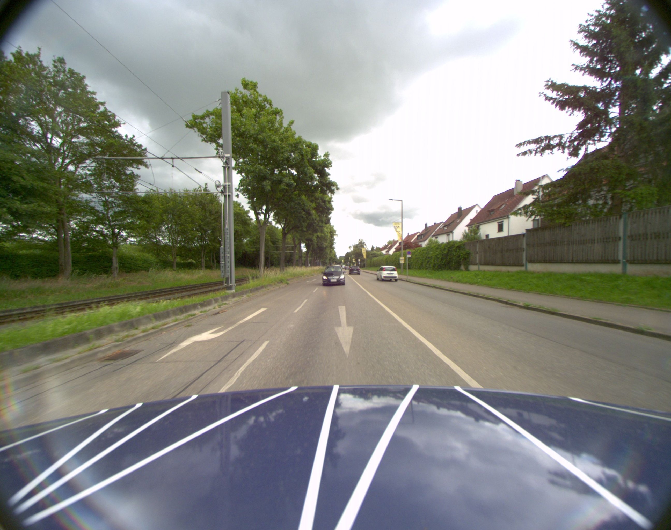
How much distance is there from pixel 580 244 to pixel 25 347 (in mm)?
18612

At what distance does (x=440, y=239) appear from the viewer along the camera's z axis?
52.1 metres

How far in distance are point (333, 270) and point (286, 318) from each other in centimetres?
1207

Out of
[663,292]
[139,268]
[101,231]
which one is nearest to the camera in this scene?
[663,292]

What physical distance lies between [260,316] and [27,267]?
1774 cm

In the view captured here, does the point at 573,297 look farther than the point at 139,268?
No

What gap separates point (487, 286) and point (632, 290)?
6.40m

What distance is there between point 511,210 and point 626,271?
2567 centimetres

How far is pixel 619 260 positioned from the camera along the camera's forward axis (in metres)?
9.87

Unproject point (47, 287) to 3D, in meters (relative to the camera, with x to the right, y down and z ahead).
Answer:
(-16.10, 1.10, 13.12)

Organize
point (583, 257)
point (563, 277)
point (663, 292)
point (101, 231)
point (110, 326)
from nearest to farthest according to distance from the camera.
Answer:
point (110, 326) < point (663, 292) < point (583, 257) < point (563, 277) < point (101, 231)

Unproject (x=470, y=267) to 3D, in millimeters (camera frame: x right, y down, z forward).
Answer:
(11975, 3, 21107)

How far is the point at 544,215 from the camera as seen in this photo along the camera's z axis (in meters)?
12.0

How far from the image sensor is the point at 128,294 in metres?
16.0

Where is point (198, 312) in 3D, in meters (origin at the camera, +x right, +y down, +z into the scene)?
(-4.80, 1.56, 8.18)

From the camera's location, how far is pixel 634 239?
9.26 m

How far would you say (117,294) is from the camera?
15.6 meters

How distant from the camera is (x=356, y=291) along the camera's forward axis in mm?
15857

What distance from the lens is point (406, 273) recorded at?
33124 mm

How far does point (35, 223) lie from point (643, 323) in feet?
80.1

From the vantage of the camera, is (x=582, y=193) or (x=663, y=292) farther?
(x=582, y=193)

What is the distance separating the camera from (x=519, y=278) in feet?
46.1
